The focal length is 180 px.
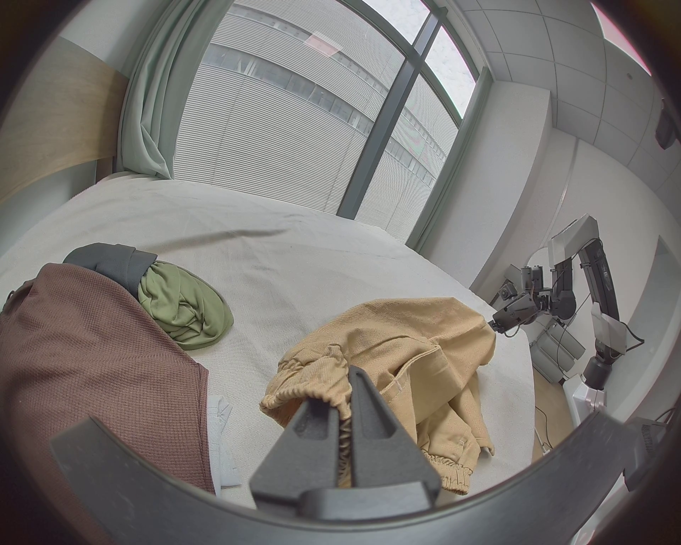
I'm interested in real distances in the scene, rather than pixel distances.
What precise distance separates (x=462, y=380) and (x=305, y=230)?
668mm

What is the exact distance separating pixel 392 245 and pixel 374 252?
420mm

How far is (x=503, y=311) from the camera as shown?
1.062 ft

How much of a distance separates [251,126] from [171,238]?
925 mm

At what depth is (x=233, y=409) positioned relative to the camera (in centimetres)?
13.3

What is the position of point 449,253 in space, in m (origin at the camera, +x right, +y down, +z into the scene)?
(1.226, -0.222, 1.851)

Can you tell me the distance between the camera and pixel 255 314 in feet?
0.83

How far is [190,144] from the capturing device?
0.67 m

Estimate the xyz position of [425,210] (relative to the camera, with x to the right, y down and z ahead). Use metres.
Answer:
(0.961, -0.694, 1.877)

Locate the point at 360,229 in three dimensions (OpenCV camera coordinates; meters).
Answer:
(0.140, -0.293, 1.209)

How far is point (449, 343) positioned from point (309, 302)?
0.24 m

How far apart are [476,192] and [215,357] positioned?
235.4 cm

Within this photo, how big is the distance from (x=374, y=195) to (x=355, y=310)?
149.1cm

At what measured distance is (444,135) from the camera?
153.5 cm

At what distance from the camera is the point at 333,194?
139.7 cm

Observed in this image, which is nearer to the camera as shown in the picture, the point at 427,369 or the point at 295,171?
the point at 427,369

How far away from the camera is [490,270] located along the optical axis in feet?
5.99

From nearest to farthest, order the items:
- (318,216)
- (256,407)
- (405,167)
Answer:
1. (256,407)
2. (318,216)
3. (405,167)

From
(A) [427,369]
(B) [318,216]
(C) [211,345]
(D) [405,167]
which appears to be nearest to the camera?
(A) [427,369]

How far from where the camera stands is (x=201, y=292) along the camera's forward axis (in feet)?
0.64

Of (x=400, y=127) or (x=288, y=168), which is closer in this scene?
(x=288, y=168)

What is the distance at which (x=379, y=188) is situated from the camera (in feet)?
4.95

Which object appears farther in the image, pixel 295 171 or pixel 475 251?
pixel 475 251
